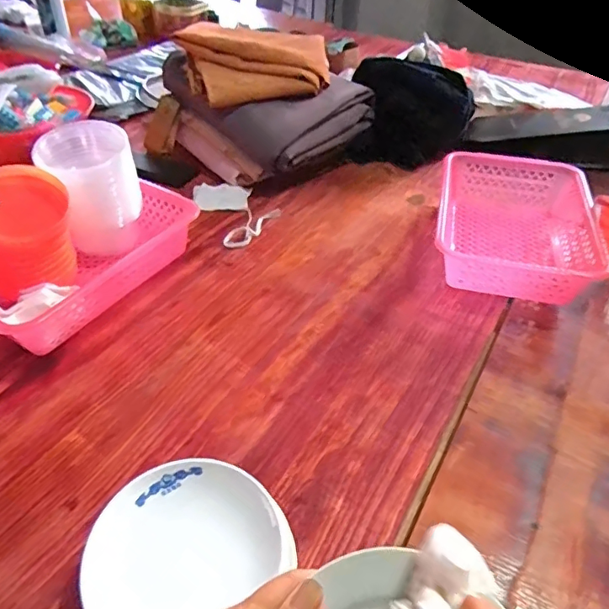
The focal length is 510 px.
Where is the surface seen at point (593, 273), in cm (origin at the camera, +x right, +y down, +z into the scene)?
(36.2, -3.8, 64.4)

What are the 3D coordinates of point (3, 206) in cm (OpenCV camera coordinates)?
(-36.6, -11.9, 62.6)

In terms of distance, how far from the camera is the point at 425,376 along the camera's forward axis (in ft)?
1.962

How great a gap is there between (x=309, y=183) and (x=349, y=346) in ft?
1.340

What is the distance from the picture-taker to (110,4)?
2.061 meters

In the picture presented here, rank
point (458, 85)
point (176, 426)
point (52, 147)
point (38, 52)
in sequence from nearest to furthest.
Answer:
point (176, 426) → point (52, 147) → point (458, 85) → point (38, 52)

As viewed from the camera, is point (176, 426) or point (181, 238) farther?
point (181, 238)

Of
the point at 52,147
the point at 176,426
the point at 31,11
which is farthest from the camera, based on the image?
the point at 31,11

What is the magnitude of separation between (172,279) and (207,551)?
1.300ft

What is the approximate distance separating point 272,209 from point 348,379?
380mm

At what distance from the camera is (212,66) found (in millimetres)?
869

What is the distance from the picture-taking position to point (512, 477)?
0.505 metres

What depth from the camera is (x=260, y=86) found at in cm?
85.7

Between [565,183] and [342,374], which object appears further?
[565,183]

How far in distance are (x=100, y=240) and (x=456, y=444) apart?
0.523 metres

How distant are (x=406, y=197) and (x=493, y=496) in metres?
0.571

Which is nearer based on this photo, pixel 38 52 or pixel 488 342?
pixel 488 342

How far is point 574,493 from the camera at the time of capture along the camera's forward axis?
0.502 meters

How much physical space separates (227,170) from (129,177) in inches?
9.54

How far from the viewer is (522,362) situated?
24.03 inches

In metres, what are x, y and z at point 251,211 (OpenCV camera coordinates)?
(-0.087, -0.154, 0.850)

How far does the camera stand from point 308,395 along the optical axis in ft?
1.879

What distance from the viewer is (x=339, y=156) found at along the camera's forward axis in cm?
95.7
